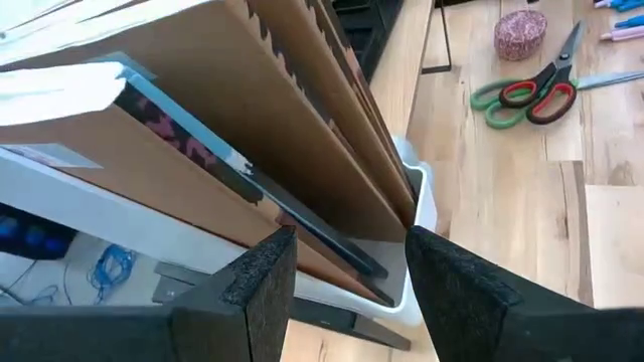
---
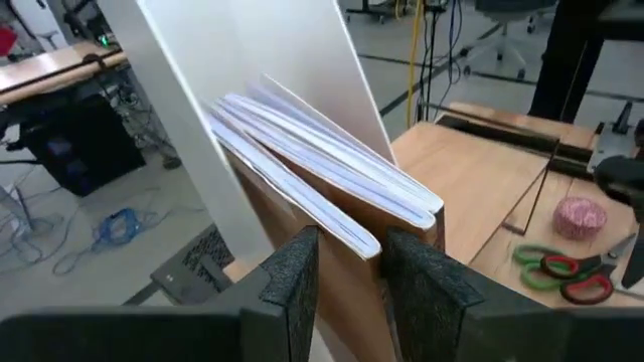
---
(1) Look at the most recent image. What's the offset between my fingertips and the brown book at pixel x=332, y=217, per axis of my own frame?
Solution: Left: 0.8cm / up: 0.8cm / forward: 0.1cm.
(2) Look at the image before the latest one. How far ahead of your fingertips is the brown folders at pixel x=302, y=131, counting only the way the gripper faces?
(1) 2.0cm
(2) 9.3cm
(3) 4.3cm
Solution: 1
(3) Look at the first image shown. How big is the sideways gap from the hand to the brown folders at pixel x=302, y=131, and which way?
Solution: Left: 1.8cm.
